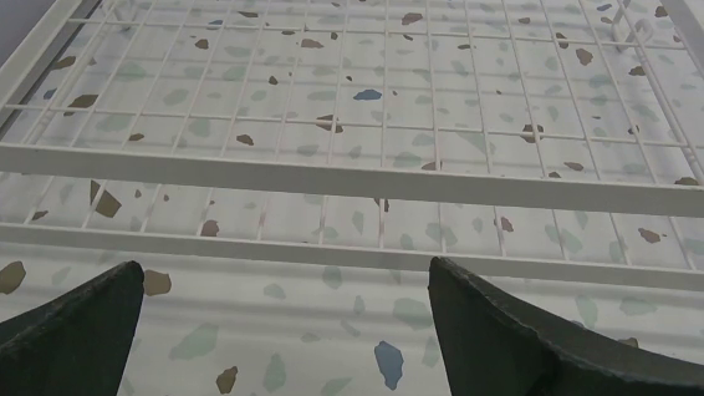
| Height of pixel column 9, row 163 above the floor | 7.5cm. |
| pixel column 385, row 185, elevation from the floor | 8.1cm. |
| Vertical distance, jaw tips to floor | 9.0cm. |
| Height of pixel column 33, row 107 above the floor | 0.0cm. |
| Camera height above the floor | 22.2cm. |
